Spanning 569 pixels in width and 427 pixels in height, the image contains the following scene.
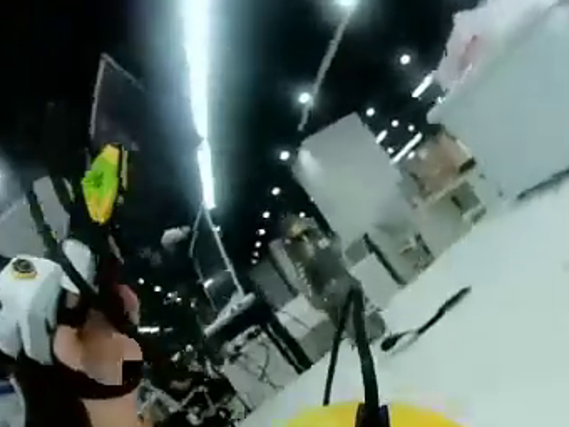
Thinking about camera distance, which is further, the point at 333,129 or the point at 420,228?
the point at 333,129

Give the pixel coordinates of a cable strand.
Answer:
(367, 362)

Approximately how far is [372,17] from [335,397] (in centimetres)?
421.4

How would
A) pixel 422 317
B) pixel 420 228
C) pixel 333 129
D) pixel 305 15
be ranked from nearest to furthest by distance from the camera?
1. pixel 422 317
2. pixel 305 15
3. pixel 420 228
4. pixel 333 129

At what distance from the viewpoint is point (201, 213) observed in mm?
882

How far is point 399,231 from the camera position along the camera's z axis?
4700 mm

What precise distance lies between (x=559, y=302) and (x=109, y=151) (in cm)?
35.9

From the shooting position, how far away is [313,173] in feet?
17.22

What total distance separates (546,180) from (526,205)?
0.08m

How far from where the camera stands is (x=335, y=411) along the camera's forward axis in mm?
95

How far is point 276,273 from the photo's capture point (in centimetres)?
564.4

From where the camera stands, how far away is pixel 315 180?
206.11 inches

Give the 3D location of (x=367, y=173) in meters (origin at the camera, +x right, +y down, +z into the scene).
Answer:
(1.213, -0.602, 5.117)

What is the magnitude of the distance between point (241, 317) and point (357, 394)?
0.47m

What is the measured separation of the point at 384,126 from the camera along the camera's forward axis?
18.351 ft

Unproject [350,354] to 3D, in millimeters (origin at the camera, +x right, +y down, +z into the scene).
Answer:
(100, 229, 537)

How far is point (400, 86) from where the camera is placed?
5.32m

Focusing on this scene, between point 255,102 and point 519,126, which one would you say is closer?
point 519,126
